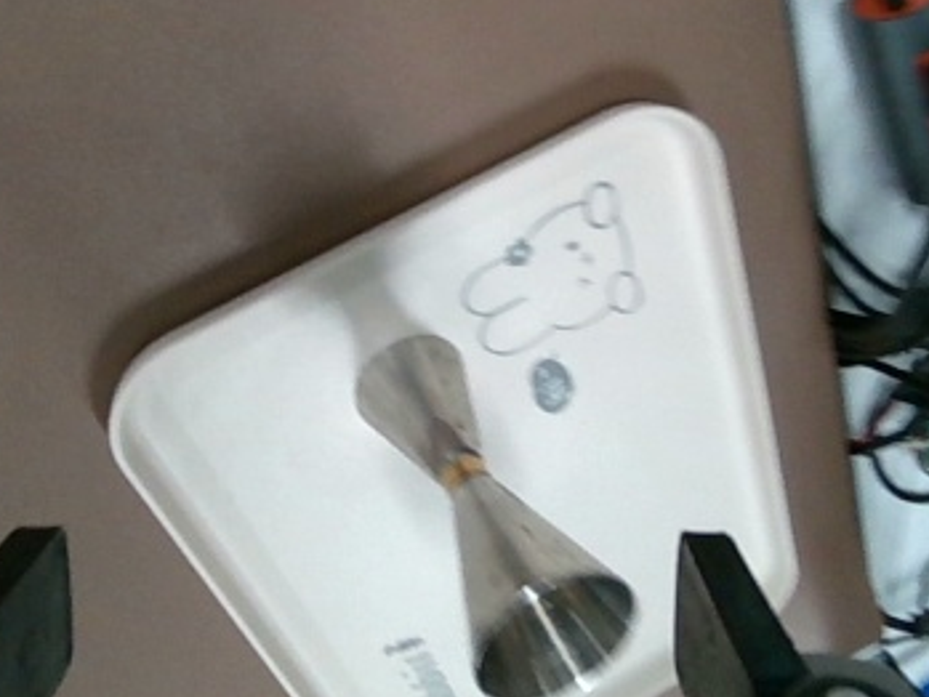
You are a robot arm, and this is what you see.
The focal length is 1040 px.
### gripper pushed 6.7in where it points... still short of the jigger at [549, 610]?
No.

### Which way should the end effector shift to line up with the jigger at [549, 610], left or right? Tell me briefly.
With the gripper as reference, the jigger at [549, 610] sits to the right.

